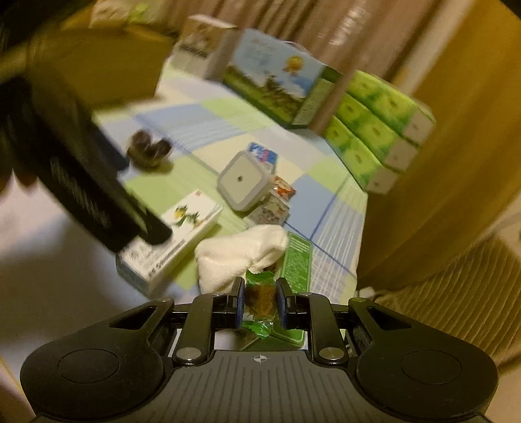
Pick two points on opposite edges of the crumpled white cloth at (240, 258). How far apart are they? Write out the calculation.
Physical size ≈ 6.8 cm
Endpoints: (198, 270), (286, 246)
Apparent size = √((286 − 198)² + (270 − 246)²) = 91 px
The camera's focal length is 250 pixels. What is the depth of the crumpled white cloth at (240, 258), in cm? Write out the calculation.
Distance = focal length × physical size / apparent size = 250 × 6.8 / 91 = 18.7 cm
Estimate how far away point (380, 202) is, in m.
0.690
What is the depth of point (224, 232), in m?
0.272
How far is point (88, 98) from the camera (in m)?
0.306
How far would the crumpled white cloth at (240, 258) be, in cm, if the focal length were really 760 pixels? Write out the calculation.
Distance = focal length × physical size / apparent size = 760 × 6.8 / 91 = 56.8 cm
